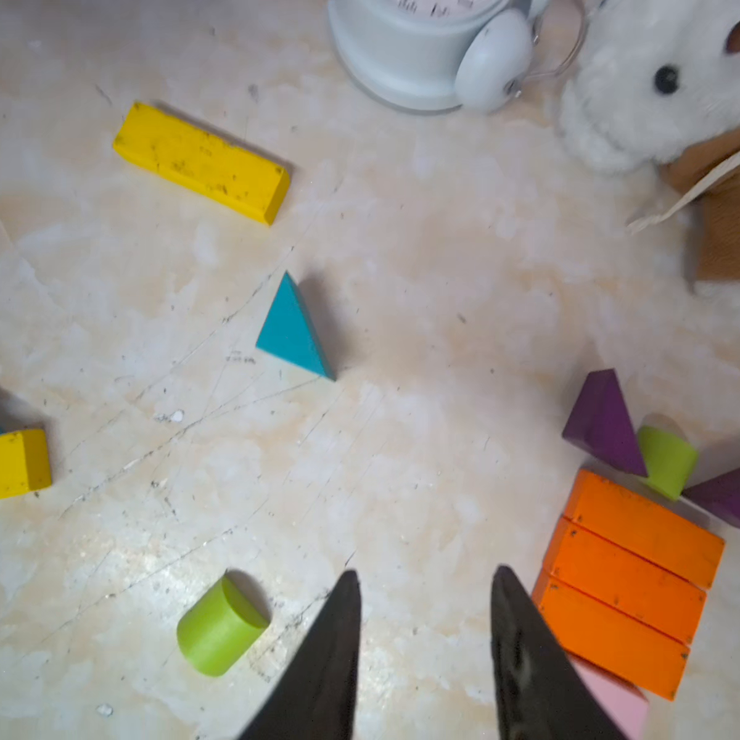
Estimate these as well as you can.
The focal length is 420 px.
Prompt: Are my fingertips within 300 millimetres of the lime-green stub @ [667, 462]?
Response: yes

